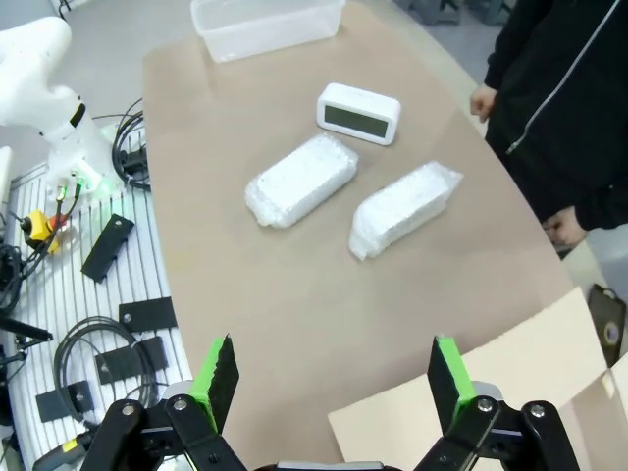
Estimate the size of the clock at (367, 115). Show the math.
Actual size ~ 13.2 cm
Edges: (318, 101), (397, 124)
Size in pixels = sqrt((397 - 318)**2 + (124 - 101)**2) = 82 px
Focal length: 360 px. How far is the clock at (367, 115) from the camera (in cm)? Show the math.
Distance from the camera = focal length * actual size / size in pixels = 360 * 13.2 / 82 = 58.0 cm
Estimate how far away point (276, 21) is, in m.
0.619
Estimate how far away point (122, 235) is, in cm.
67.3
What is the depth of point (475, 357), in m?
0.327
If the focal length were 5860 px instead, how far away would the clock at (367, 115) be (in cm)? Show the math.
Distance from the camera = focal length * actual size / size in pixels = 5860 * 13.2 / 82 = 943.3 cm
